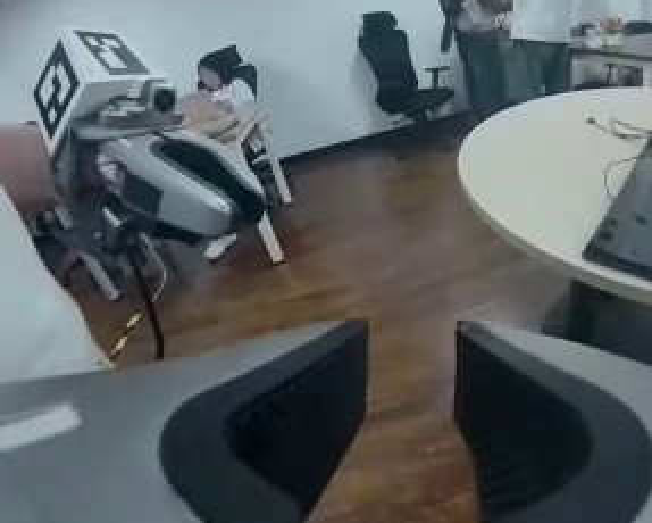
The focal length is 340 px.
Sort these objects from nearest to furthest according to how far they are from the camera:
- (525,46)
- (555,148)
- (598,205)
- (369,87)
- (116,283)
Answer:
(598,205) < (555,148) < (525,46) < (116,283) < (369,87)

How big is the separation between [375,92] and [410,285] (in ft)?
6.047

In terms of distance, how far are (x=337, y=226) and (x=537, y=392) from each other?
1758 millimetres

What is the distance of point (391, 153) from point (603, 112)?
182.9 centimetres

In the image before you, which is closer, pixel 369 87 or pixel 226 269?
pixel 226 269

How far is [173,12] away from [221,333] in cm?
219.9

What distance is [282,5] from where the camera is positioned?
6.796 feet

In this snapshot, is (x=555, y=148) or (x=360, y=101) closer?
(x=555, y=148)

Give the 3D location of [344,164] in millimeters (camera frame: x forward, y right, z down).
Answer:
(2479, 119, -706)

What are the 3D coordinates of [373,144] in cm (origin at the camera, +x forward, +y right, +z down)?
(266.0, 36.7, -94.4)

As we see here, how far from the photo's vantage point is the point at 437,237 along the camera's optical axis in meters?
1.490

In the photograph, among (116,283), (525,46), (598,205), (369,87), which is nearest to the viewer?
(598,205)

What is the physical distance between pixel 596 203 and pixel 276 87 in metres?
2.478

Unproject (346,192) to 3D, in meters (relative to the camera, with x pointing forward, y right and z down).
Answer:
(2.109, 0.119, -0.424)

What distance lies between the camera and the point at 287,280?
5.174 ft

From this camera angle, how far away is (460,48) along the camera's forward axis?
1904 millimetres

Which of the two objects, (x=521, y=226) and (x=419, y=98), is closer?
(x=521, y=226)

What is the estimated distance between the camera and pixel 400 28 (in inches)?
86.59

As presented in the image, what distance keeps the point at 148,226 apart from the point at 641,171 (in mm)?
665

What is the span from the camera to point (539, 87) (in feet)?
4.961

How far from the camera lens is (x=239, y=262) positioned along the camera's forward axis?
1799mm

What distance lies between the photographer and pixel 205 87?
2.066 m

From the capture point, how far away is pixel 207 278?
69.78 inches
